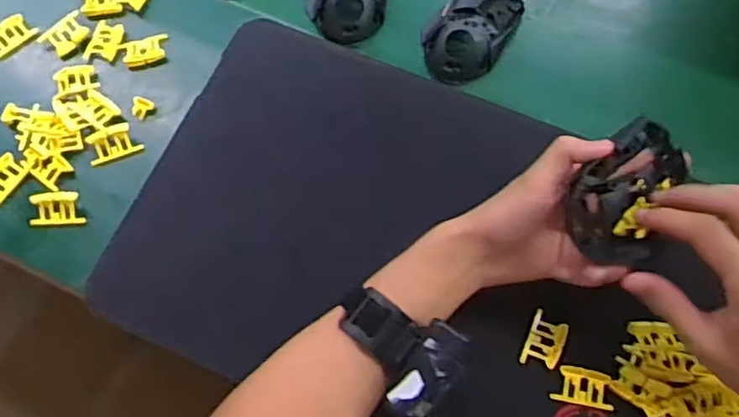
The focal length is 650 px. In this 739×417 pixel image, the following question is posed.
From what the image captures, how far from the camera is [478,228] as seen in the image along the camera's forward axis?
44.3 centimetres

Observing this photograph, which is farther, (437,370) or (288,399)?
(288,399)

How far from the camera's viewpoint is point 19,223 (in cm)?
54.6

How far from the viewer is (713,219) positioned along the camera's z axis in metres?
0.393

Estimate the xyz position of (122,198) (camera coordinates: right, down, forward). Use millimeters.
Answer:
(-210, -8, 553)

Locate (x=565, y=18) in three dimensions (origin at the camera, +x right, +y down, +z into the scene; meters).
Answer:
(0.287, -0.277, 0.956)

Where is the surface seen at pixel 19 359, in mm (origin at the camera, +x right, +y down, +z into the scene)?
(-494, 213, 921)

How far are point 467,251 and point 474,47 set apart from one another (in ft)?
0.737

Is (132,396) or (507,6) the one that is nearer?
(507,6)

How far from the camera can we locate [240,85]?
1.967 ft

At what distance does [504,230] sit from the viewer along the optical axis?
1.451ft

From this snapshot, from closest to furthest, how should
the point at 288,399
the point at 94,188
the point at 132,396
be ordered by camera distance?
the point at 288,399
the point at 94,188
the point at 132,396

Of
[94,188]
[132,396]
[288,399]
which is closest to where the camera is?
[288,399]

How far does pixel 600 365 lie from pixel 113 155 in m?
0.436

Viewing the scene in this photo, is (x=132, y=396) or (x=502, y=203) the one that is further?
(x=132, y=396)

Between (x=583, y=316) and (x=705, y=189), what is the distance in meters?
0.145

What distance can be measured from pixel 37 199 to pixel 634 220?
0.462m

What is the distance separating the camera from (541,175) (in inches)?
16.93

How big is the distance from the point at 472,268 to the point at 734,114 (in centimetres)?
41.3

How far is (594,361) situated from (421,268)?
16.0 centimetres

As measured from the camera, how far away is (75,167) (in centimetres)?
56.1

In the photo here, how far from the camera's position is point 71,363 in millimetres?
901

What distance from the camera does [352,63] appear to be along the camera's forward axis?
603 millimetres
